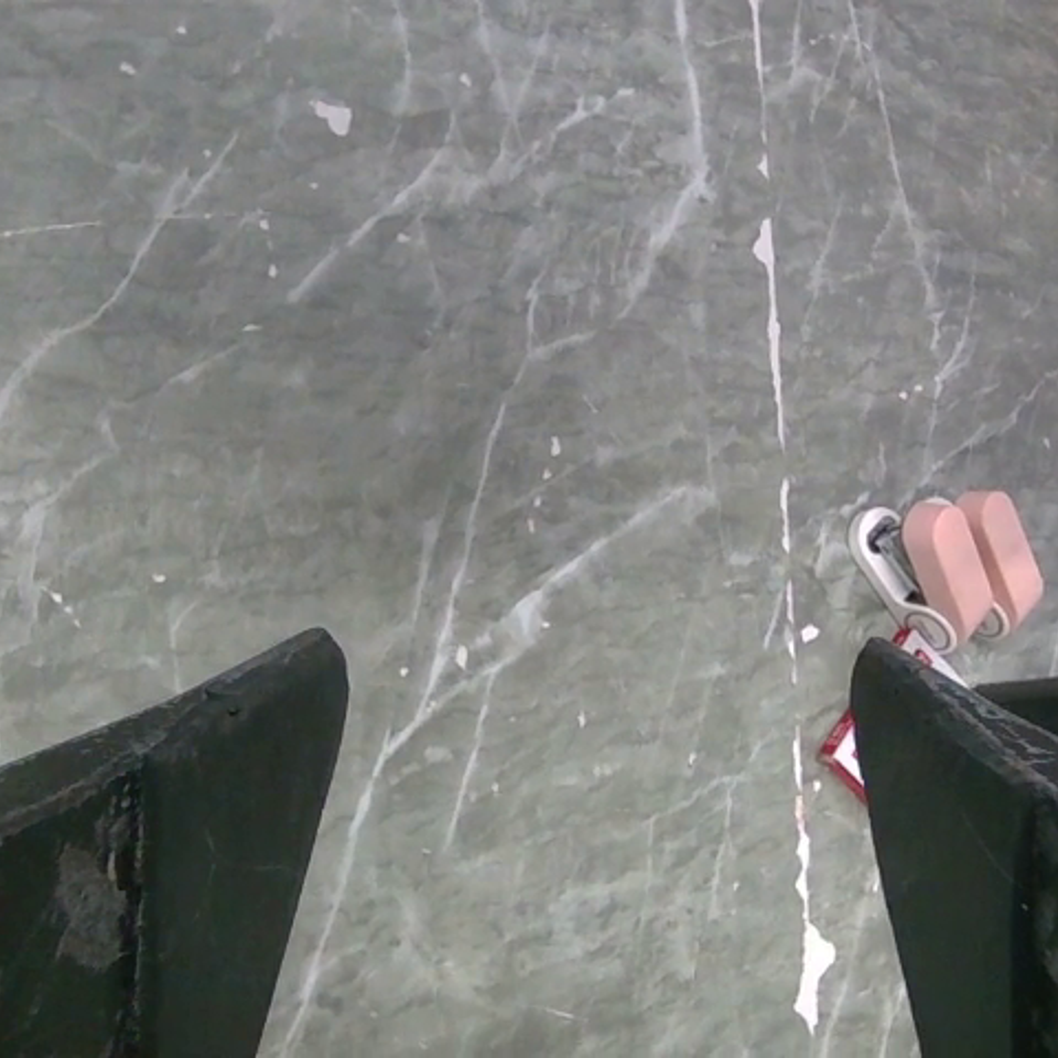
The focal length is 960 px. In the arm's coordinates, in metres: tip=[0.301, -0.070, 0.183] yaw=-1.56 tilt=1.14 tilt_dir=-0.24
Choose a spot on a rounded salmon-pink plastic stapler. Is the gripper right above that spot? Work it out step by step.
Rounded salmon-pink plastic stapler: at (1008, 560)
Spot straight below the gripper: (353, 682)
Gap right in the image ≈ 0.254 m
Gap up in the image ≈ 0.055 m
Image right, in the arm's axes = (cos(yaw), sin(yaw)) = (cos(-1.56), sin(-1.56)) = (0.011, -1.000)
Image up, in the arm's axes = (-sin(yaw), cos(yaw)) = (1.000, 0.011)
Move = gap right * image right + gap up * image up = 0.254 * (0.011, -1.000) + 0.055 * (1.000, 0.011) = (0.058, -0.253) m
Goal = tip + move = (0.301, -0.070) + (0.058, -0.253) = (0.359, -0.323) m
Distance to move = sqrt(0.058^2 + (-0.253)^2) = 0.260 m
Lined up (within 0.02 m)? 0.260 >= 0.02, so no
